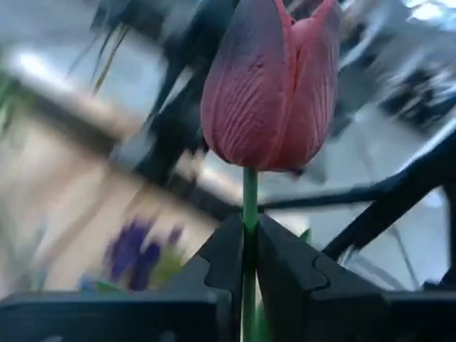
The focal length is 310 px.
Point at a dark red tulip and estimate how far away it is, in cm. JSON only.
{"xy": [273, 80], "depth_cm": 8.3}
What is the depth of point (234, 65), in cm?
8.8
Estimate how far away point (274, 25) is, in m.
0.082
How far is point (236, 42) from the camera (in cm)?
8.8
